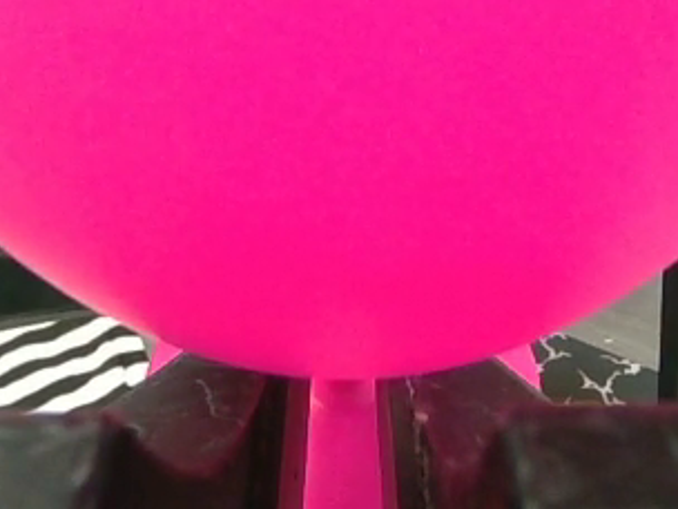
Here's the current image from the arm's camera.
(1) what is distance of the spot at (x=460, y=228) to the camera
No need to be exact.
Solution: 3 inches
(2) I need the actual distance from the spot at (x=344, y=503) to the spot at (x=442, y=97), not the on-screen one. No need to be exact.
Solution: 4 inches
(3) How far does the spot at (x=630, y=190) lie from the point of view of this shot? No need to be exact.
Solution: 3 inches
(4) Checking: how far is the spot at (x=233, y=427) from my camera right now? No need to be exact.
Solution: 3 inches
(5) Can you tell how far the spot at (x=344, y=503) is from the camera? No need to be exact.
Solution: 5 inches
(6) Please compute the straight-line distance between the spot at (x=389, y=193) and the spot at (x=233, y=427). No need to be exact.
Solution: 1 inch
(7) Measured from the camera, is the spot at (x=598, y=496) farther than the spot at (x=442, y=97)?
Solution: no
